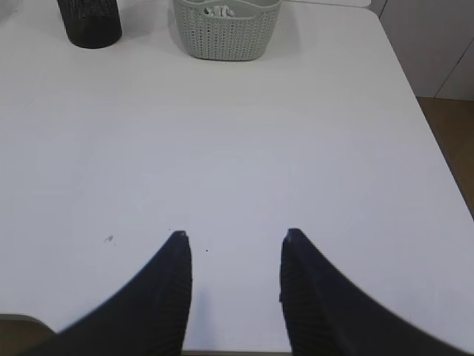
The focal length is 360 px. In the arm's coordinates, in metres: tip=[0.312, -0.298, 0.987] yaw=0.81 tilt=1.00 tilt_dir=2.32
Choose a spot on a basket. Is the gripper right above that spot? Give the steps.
Basket: pixel (239, 37)
Where the gripper would land: (205, 337)
Offset right in the picture ~ 0.035 m
Offset up in the picture ~ 0.378 m
Picture right, in the arm's axes = (cos(yaw), sin(yaw)) = (cos(0.81), sin(0.81)) = (0.689, 0.724)
Picture up, in the arm's axes = (-sin(yaw), cos(yaw)) = (-0.724, 0.689)
Move = offset right * picture right + offset up * picture up = 0.035 * (0.689, 0.724) + 0.378 * (-0.724, 0.689) = (-0.250, 0.286) m
New position = tip + move = (0.312, -0.298) + (-0.250, 0.286) = (0.062, -0.012) m
Length of the move = sqrt((-0.250)**2 + 0.286**2) = 0.380 m
Lined up (within 0.02 m)? 0.380 >= 0.02, so no
